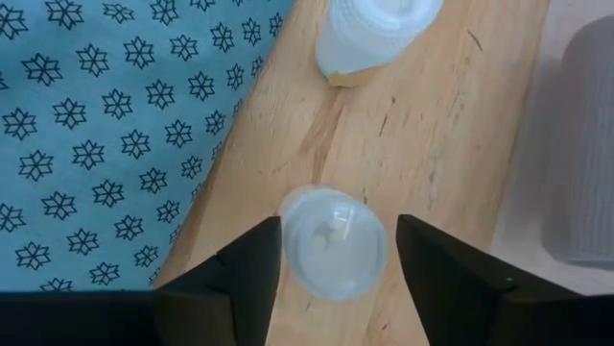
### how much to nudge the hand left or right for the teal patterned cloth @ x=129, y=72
Left 7.4 cm.

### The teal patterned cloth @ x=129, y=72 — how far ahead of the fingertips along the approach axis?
1.8 cm.

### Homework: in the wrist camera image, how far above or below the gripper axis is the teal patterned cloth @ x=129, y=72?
Up 5.1 cm.

